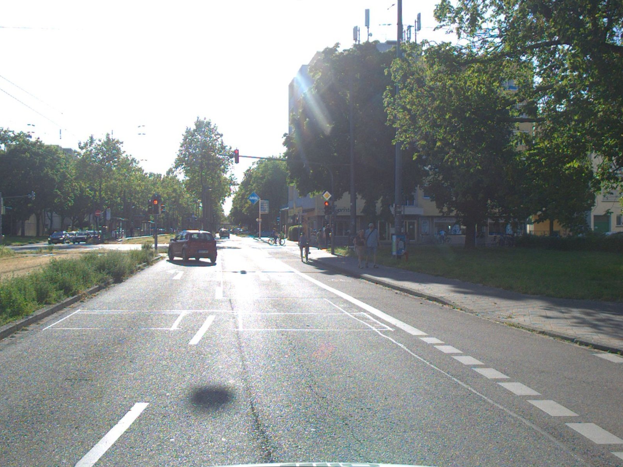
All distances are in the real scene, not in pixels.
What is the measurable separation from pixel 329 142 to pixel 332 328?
3315 centimetres

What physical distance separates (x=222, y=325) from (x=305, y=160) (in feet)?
99.9

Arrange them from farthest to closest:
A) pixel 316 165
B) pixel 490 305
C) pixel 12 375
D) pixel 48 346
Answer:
pixel 316 165, pixel 490 305, pixel 48 346, pixel 12 375

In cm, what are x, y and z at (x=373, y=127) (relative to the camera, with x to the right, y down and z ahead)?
(377, -621, 3862)

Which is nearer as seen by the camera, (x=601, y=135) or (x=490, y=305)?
(x=490, y=305)

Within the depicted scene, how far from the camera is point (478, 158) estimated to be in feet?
58.6

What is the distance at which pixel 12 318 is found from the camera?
9554 millimetres

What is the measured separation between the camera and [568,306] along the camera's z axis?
12401mm

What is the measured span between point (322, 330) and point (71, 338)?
143 inches

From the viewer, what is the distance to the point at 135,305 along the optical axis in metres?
12.4

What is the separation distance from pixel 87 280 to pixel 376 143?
100ft

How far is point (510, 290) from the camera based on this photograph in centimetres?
1505

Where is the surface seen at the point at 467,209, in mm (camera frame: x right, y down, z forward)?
(10508, -1541, 42769)

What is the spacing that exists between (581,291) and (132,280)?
12237 mm

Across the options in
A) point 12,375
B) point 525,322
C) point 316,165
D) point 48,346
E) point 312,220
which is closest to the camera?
point 12,375

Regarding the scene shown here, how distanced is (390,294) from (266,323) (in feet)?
19.9

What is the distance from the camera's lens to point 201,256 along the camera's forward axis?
30.4 meters

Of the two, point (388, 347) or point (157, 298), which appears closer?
point (388, 347)

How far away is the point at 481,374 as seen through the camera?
21.6 feet

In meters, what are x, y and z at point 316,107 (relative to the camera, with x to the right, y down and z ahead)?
(0.32, -8.23, 43.10)

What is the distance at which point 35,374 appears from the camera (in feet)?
21.0

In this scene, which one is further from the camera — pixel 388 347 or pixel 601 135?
pixel 601 135

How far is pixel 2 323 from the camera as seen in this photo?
9036 mm
